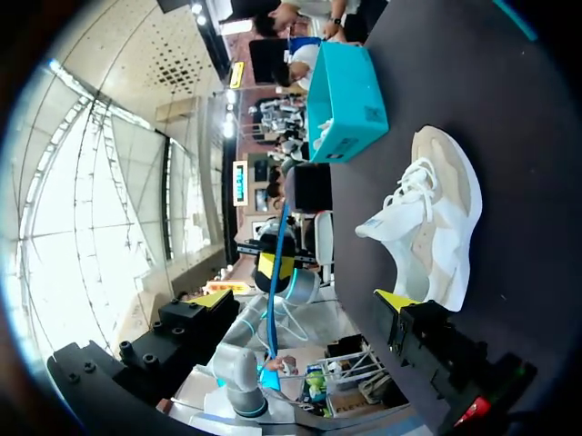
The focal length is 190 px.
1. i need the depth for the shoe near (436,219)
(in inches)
The depth is 7.4 in.
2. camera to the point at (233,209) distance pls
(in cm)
It's roughly 708.1 cm from the lens.
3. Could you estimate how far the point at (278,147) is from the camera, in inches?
It's about 218.3 in away.
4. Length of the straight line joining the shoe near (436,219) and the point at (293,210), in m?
Around 1.776 m, point to point.
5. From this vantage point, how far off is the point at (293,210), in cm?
Estimated at 193.9 cm.
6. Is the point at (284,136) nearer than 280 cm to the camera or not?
no
